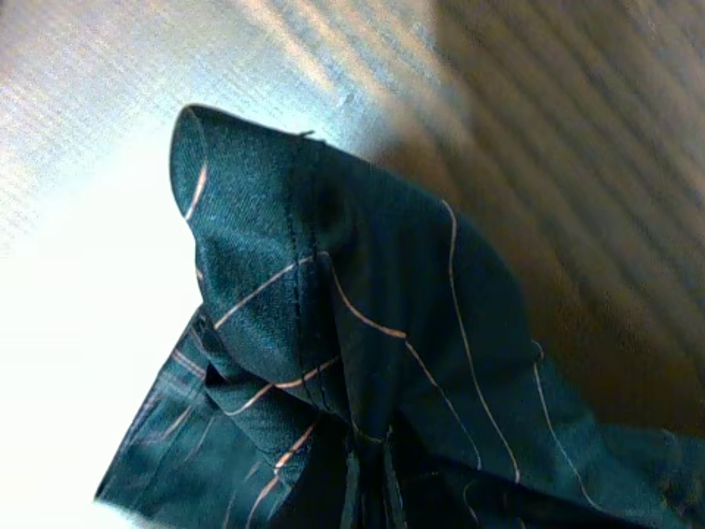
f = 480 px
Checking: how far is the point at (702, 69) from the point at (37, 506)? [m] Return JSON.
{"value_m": 0.396}

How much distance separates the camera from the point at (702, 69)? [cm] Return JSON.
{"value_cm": 16.0}

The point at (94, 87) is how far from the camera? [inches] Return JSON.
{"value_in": 7.5}

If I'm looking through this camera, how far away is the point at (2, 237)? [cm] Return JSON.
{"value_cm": 22.0}

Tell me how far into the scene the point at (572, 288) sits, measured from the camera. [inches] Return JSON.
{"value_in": 7.7}

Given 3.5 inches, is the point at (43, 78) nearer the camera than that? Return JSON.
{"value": false}

